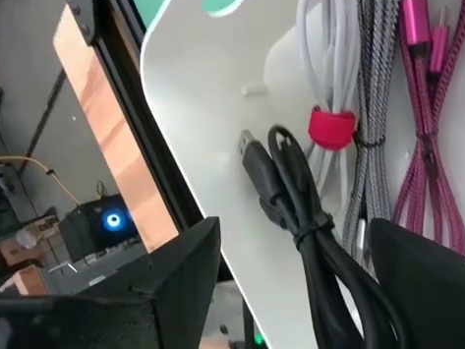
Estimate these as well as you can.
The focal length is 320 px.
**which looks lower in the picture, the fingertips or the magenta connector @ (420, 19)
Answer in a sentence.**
The fingertips are lower in the picture.

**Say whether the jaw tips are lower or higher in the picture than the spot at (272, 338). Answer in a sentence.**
In the picture, the jaw tips appear higher than the spot at (272, 338).

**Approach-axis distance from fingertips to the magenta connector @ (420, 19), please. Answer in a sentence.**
Along the gripper's pointing direction, the magenta connector @ (420, 19) lies ahead of the fingertips by 43 millimetres.

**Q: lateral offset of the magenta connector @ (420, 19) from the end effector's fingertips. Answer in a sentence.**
The sideways correction needed to align the end effector with the magenta connector @ (420, 19) is 51 millimetres right.

